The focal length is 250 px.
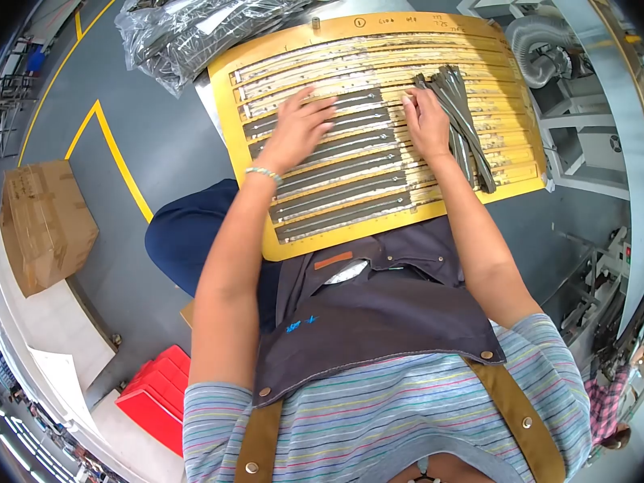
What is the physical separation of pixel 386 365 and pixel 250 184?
0.297 metres

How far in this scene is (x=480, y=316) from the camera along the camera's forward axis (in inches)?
8.39

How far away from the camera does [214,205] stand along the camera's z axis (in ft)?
1.378

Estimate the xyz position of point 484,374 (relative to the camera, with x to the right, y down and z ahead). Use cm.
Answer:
(14.5, 11.7, 16.2)

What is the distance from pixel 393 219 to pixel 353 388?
331 millimetres

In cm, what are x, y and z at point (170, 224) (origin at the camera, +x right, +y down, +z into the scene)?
(-26.2, -3.1, 37.1)

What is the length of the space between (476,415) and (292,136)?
423 millimetres

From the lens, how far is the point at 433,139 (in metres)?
0.368

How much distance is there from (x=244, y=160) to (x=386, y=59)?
33.6 cm

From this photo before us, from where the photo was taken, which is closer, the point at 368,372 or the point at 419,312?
the point at 368,372

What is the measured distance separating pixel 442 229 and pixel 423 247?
6.3 centimetres

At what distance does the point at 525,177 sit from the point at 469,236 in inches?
11.81

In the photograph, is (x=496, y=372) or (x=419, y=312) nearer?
(x=496, y=372)

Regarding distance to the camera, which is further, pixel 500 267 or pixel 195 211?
pixel 195 211

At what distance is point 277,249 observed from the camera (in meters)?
0.460

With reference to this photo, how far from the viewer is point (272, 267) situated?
0.462 metres

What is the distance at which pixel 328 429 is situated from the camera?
160 millimetres

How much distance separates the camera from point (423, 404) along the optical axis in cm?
16.8

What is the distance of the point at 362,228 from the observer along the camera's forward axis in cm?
45.6

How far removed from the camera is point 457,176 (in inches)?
14.25

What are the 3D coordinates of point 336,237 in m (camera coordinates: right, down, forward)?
(0.027, -0.008, 0.460)

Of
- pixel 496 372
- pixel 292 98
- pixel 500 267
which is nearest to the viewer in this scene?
pixel 496 372

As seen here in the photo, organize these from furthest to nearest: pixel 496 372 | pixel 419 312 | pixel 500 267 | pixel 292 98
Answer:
pixel 292 98
pixel 500 267
pixel 419 312
pixel 496 372
